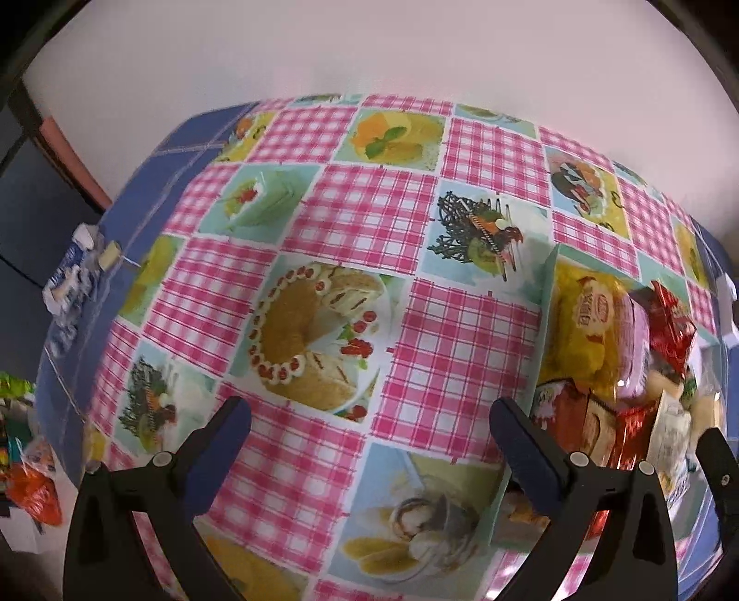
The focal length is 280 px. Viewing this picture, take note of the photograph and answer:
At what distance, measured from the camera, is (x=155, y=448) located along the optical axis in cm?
18.2

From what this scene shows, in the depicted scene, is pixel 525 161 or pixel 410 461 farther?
pixel 525 161

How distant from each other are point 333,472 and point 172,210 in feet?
1.180

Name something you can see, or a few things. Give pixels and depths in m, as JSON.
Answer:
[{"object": "tray", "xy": [552, 273], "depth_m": 0.180}]

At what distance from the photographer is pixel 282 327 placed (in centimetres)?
21.3

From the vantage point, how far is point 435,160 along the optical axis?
0.865 feet

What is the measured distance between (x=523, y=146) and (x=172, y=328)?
1.428 feet

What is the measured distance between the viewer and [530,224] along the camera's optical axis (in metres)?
0.228

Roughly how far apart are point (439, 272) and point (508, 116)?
28.5 cm

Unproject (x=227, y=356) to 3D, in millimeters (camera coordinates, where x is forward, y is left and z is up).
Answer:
(209, 114, -31)

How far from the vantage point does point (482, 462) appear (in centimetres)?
16.4

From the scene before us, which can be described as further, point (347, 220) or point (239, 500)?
point (347, 220)

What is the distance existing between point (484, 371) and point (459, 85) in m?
0.367

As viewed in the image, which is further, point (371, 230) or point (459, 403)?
point (371, 230)

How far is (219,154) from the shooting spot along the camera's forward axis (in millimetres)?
324

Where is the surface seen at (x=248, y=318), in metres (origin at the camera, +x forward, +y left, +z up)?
(0.220, 0.098, 0.000)

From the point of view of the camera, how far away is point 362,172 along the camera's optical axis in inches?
10.54

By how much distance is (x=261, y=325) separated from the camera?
8.49 inches
